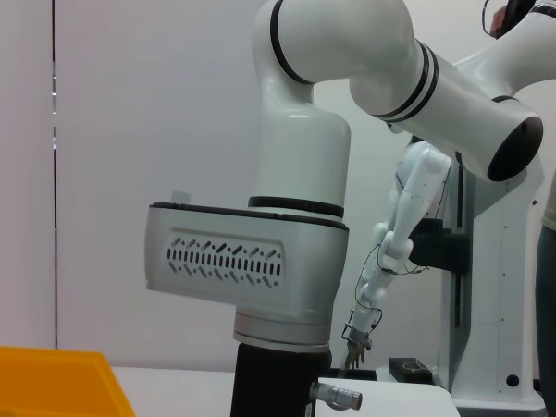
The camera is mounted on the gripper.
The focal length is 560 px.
Roughly how far is the yellow bin at column 52, row 385 from the spot at column 475, row 327 in the actual scene?
(1) 173.7 cm (2) 105.4 cm (3) 63.9 cm (4) 38.8 cm
1

Roughly how far is the spot at column 174, row 14 from the spot at column 227, row 107 in the actual scene?
(1) 16.1 cm (2) 8.9 cm (3) 29.2 cm
1

Roughly how far is the spot at column 396, row 212 from the spot at column 166, row 77 in the actual scene?
(1) 136.4 cm (2) 94.3 cm (3) 65.2 cm (4) 45.1 cm
1

Roughly how far is the spot at column 550, row 342 from the spot at column 123, row 179 in the actual scene?
(1) 168.3 cm (2) 57.9 cm (3) 98.8 cm
3

Along the viewing direction, how far away is the yellow bin at column 52, row 385?
(1) 84.7 cm (2) 35.3 cm (3) 131.2 cm (4) 54.7 cm
4

Compute the depth of the spot at column 396, row 212 in camera coordinates.
(1) 373.2 cm (2) 206.7 cm
2

